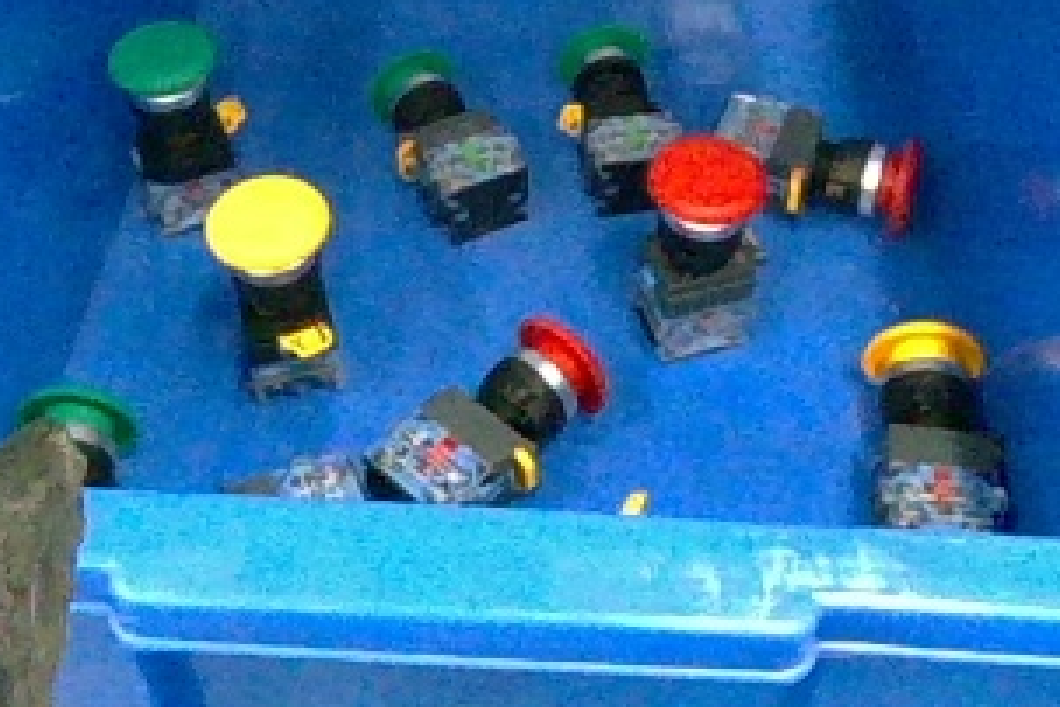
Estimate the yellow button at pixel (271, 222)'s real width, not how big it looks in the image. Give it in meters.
about 0.041 m
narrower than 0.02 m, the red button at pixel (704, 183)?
no
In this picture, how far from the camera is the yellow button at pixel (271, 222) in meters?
about 0.457 m
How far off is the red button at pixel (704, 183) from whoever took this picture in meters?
about 0.473 m
